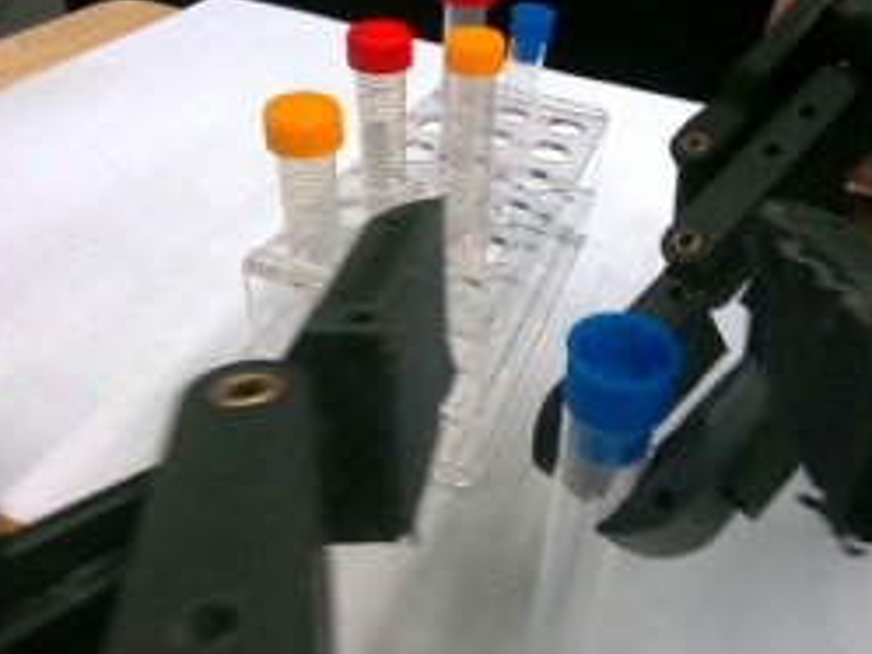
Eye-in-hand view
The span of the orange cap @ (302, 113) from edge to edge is 0.02 meters.
